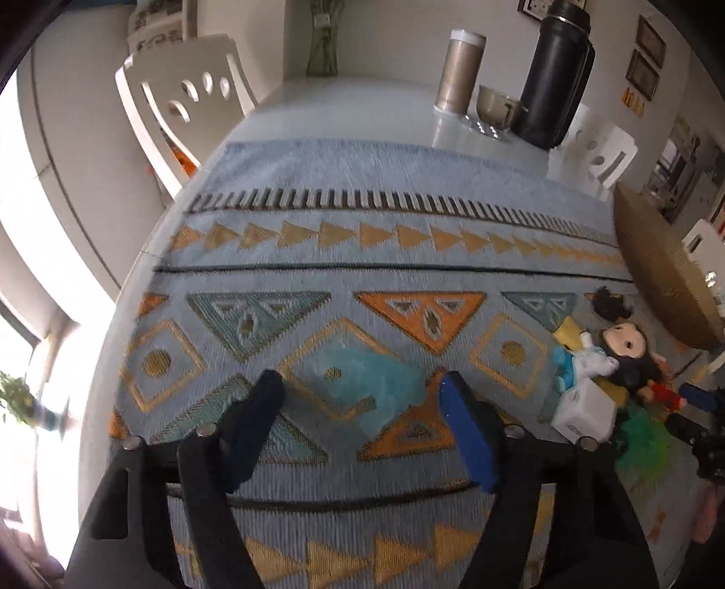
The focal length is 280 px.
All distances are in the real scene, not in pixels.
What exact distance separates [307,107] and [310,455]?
1.508ft

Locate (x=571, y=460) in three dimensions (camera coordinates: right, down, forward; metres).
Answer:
(0.065, 0.048, 0.056)

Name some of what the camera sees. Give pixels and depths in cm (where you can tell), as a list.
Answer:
- green toy (639, 444)
- patterned cloth (363, 236): 18.3 cm
- white box (585, 412): 9.6 cm
- tan canister (460, 73): 36.2 cm
- black flask (553, 77)
- bowl (496, 104): 39.7 cm

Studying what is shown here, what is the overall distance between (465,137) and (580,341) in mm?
352

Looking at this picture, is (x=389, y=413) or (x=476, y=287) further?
(x=476, y=287)

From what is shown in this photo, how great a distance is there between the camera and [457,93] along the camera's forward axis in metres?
0.397

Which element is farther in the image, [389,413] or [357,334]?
[357,334]

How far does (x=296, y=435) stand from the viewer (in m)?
0.108

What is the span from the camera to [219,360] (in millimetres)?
122

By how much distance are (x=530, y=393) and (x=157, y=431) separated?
19.4 centimetres

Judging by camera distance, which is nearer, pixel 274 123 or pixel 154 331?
pixel 154 331

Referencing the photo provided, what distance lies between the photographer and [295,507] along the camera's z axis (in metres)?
0.089

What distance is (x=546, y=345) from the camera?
0.148 m

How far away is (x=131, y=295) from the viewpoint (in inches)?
5.29

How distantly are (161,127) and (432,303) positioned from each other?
48.7 centimetres

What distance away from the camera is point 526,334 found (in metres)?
0.151

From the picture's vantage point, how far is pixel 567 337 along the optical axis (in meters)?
0.142

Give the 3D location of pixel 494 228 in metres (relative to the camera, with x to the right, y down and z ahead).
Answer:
(0.114, -0.062, 0.210)
